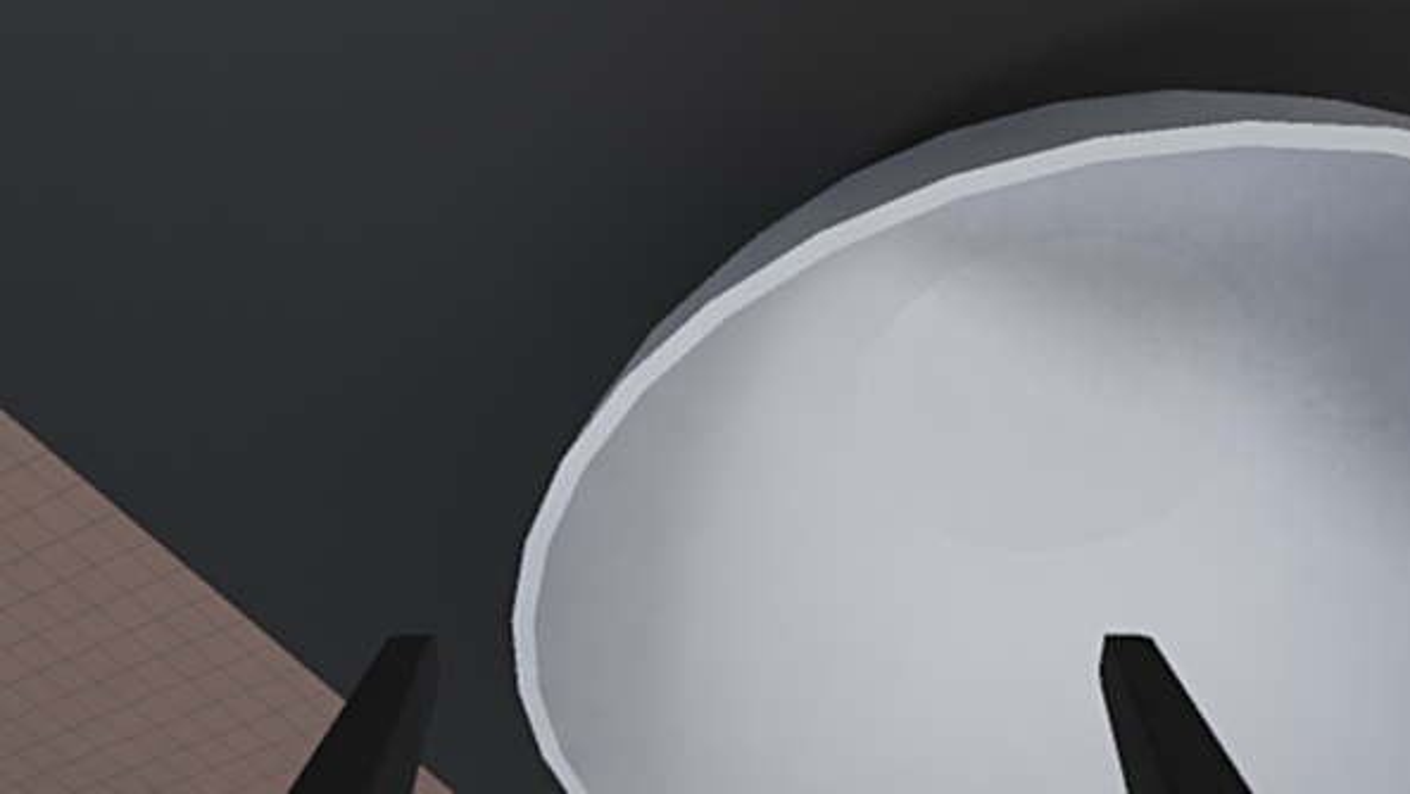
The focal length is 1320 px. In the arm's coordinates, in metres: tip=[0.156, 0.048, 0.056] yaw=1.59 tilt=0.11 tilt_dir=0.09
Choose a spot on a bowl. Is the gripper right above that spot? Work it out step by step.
Bowl: at (1064, 469)
Going straight down, the gripper lands at: (764, 260)
Gap right in the image: about 0.060 m
Gap up in the image: about -0.082 m
Image right, in the arm's axes = (cos(yaw), sin(yaw)) = (cos(1.59), sin(1.59)) = (-0.019, 1.000)
Image up, in the arm's axes = (-sin(yaw), cos(yaw)) = (-1.000, -0.019)
Move = gap right * image right + gap up * image up = 0.060 * (-0.019, 1.000) + (-0.082) * (-1.000, -0.019) = (0.081, 0.062) m
New position = tip + move = (0.156, 0.048) + (0.081, 0.062) = (0.237, 0.110) m
Length of the move = sqrt(0.081^2 + 0.062^2) = 0.102 m
Lined up (within 0.02 m)? 0.102 >= 0.02, so no
